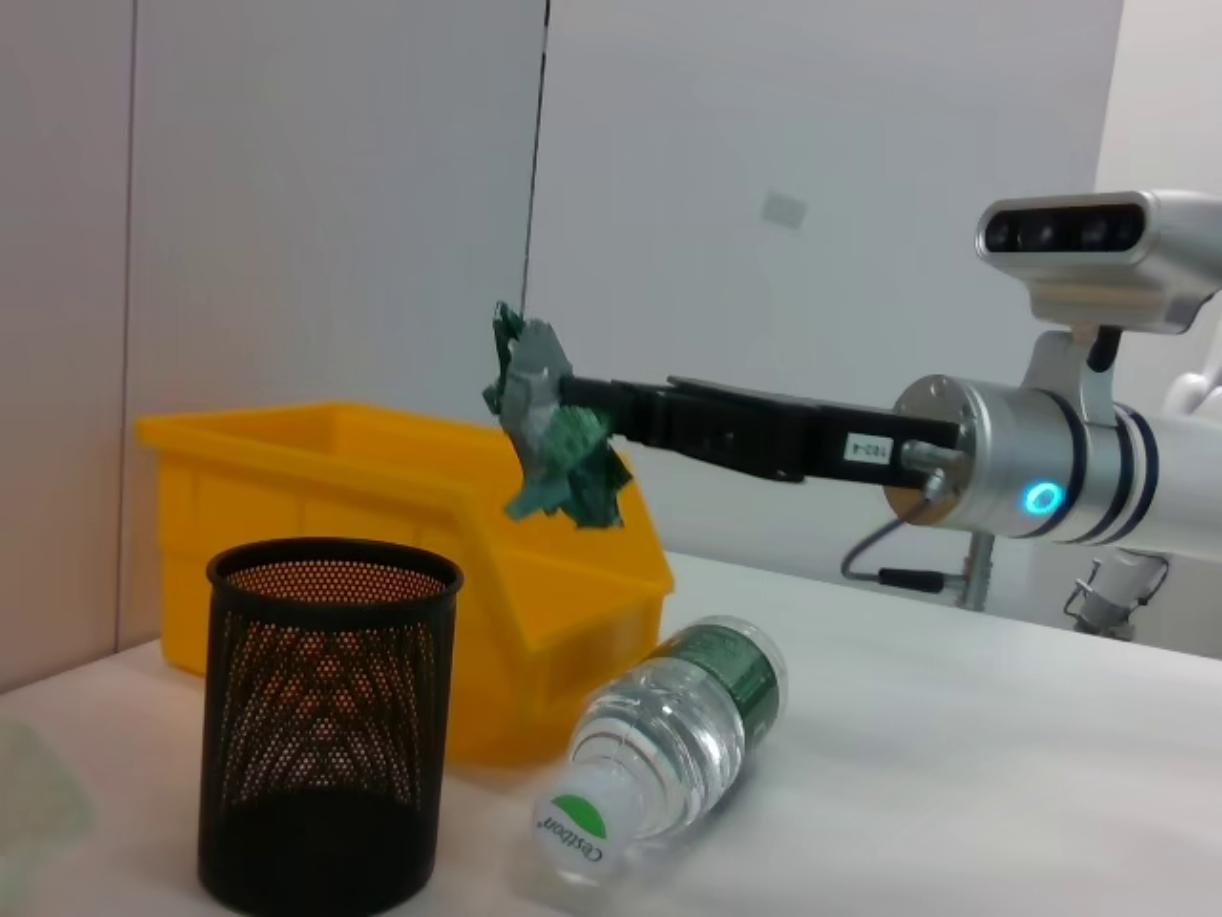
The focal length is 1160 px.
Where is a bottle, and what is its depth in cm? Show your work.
Position in the image: (659, 765)
Edges: (610, 683), (708, 815)
Size in pixels = √((708 − 610)² + (815 − 683)²) = 164 px
True size ≈ 6.0 cm
Depth = focal length × true size ÷ size in pixels = 1160 × 6.0 ÷ 164 = 42.4 cm
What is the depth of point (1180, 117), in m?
2.297
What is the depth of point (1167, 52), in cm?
228.5
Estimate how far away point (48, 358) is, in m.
0.514
